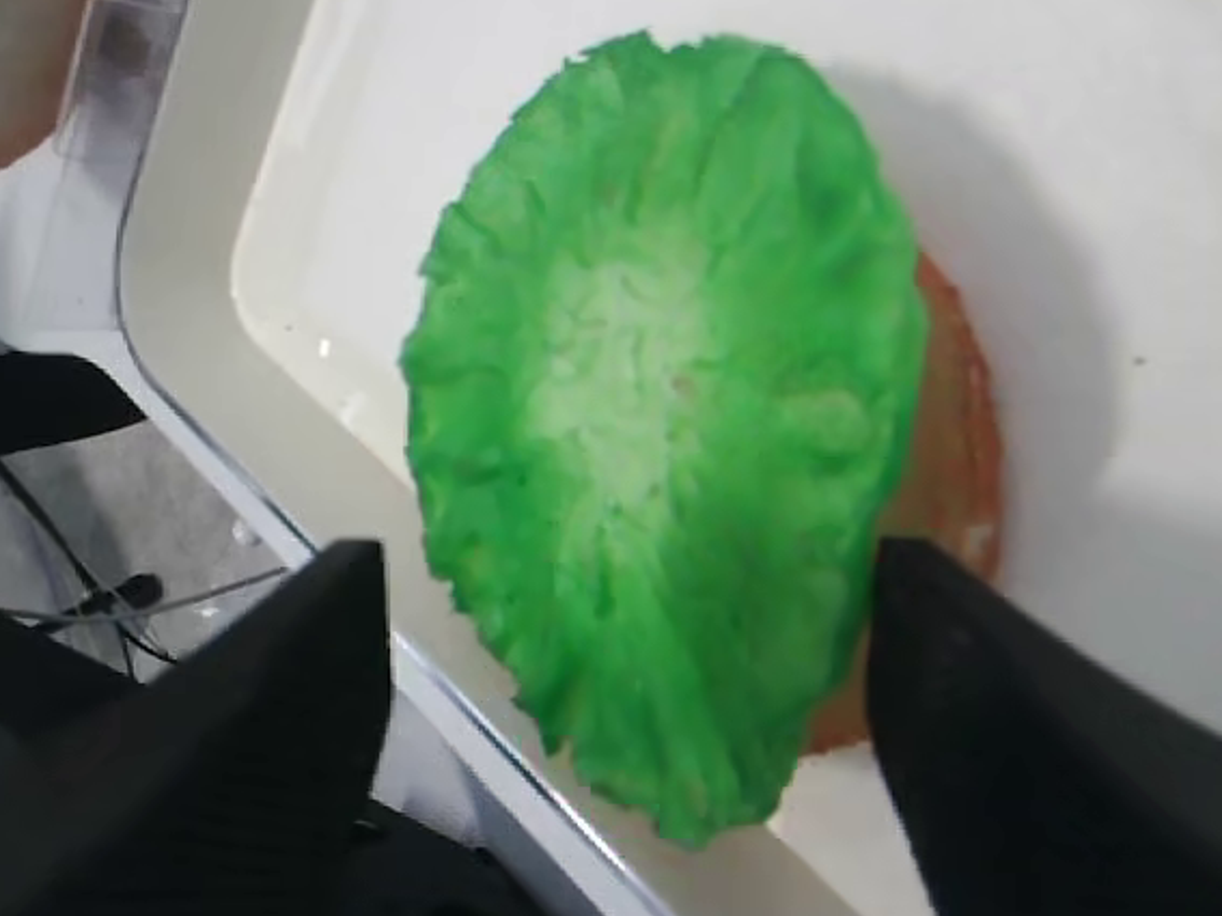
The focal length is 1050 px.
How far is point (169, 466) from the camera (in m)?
1.84
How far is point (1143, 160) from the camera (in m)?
0.15
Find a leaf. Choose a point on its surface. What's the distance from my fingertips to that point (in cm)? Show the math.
Where the fingertips would meet: pixel (627, 607), depth ≈ 12.2 cm
Leaf: pixel (658, 404), depth ≈ 12.9 cm
Ahead = object depth − fingertip depth = 12.9 − 12.2 = 0.7 cm
Right of the fingertips ≈ 0.4 cm
Down from the fingertips ≈ -2.4 cm
Straight-line distance = √(ahead² + right² + down²) = √(0.7² + 0.4² + (-2.4)²) = 2.5 cm
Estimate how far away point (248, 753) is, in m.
0.08
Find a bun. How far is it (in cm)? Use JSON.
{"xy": [970, 449], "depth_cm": 15.8}
